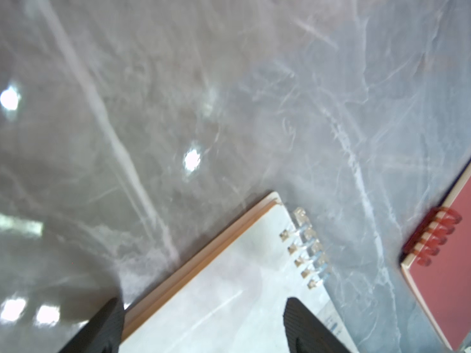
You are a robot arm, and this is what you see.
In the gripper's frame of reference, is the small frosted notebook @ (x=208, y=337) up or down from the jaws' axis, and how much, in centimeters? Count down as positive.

3.0

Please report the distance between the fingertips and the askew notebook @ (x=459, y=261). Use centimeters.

25.8

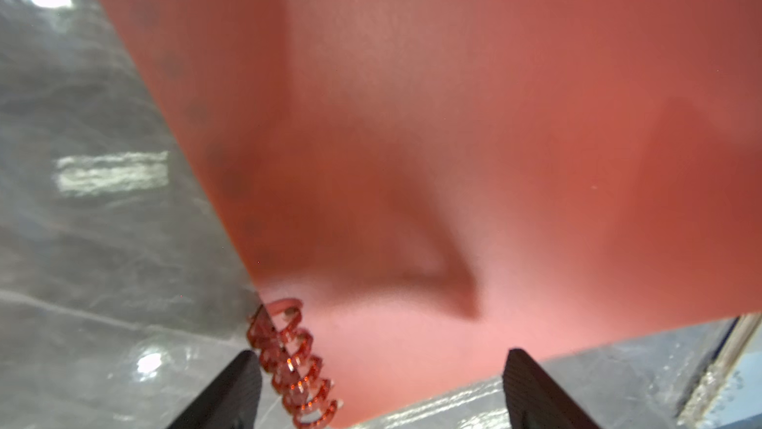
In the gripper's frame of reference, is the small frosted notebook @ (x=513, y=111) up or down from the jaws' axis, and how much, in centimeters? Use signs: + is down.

-6.3

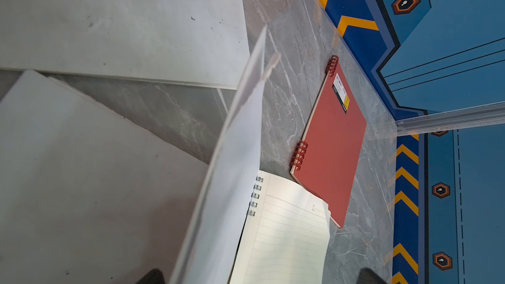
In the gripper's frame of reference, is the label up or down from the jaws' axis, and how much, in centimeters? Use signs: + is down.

-3.4

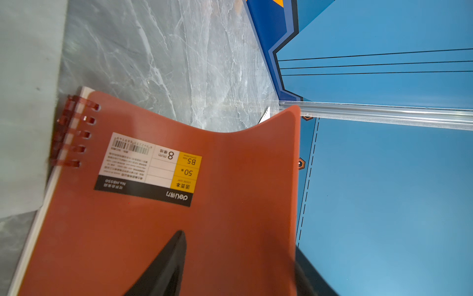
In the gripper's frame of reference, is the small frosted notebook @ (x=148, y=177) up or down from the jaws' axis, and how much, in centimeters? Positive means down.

-1.1

